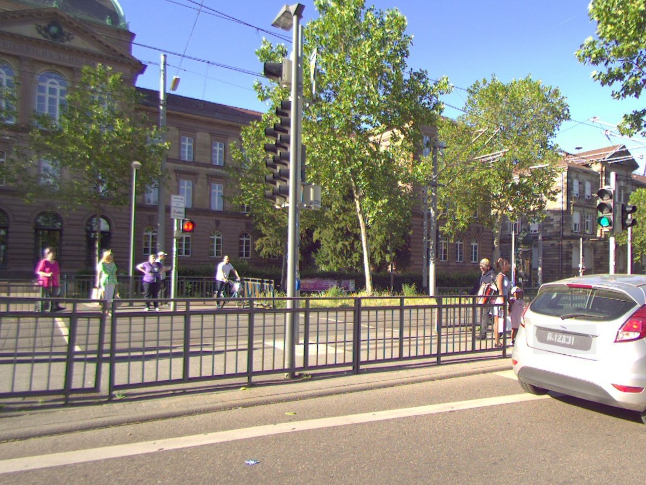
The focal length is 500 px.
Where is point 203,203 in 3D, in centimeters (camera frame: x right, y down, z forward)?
(-1204, -378, 5310)

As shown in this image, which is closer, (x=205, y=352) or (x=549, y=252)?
(x=205, y=352)

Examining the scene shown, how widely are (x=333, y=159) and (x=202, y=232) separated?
35.5 m

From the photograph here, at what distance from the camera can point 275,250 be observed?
162 feet

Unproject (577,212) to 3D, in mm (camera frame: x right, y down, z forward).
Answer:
(33798, -3821, 62556)

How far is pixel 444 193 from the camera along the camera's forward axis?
41408mm

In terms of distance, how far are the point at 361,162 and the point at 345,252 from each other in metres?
25.0

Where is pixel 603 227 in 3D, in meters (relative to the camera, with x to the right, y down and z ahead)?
(5.71, -0.30, 9.56)

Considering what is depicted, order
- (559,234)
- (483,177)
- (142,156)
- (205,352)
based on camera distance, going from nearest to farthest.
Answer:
(205,352) → (142,156) → (483,177) → (559,234)

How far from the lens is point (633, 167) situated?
66.7 meters

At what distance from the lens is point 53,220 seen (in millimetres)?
53592

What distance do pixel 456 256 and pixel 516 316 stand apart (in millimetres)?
47675

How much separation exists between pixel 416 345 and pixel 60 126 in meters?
20.0

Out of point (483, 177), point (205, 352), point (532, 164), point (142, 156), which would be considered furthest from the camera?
point (483, 177)

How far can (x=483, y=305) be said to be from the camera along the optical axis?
871 cm

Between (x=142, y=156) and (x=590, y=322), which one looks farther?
(x=142, y=156)

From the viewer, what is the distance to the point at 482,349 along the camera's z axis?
27.8ft

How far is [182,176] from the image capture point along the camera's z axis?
5228cm

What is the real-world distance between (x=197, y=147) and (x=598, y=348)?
52222 millimetres

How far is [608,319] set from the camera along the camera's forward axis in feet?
14.0

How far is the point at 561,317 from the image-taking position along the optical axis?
177 inches

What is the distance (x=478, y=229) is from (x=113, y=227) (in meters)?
35.2

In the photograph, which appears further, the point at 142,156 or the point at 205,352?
the point at 142,156
